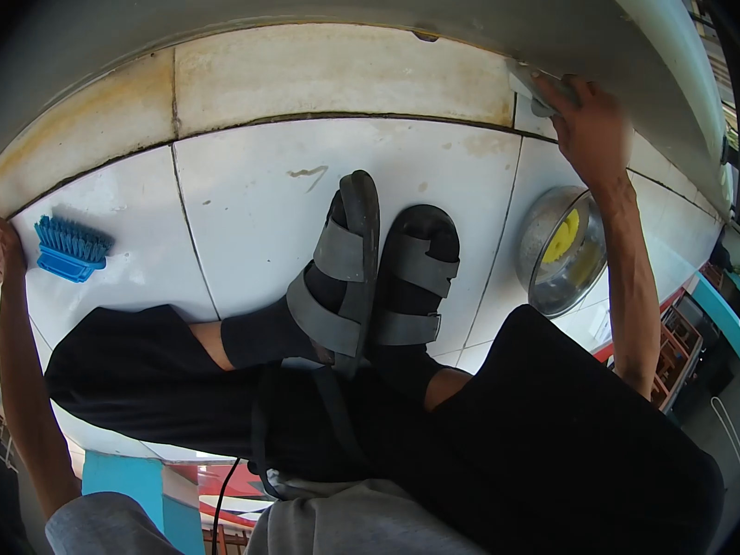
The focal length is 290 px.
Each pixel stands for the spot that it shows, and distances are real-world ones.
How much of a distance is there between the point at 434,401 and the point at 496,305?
273 mm

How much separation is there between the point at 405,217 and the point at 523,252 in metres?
0.178

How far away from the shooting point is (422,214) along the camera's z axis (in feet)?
1.035

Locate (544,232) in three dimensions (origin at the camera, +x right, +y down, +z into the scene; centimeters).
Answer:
(22.0, -5.8, 30.8)

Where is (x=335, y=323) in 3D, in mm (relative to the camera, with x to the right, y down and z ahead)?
(-34, 45, 278)

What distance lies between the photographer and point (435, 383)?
0.279 meters

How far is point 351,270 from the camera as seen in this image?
9.28 inches

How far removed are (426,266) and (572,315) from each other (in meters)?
0.569

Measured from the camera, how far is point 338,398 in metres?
0.305

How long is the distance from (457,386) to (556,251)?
282mm

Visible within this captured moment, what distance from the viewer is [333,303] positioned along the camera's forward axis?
0.869 ft

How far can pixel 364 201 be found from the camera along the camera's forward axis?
20.8cm

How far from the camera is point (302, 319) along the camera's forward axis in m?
0.283

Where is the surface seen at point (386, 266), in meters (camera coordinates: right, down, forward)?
(0.019, -0.013, 0.334)

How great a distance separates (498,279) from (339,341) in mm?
289

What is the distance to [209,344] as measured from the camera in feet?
0.958

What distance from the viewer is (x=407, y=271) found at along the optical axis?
315 millimetres
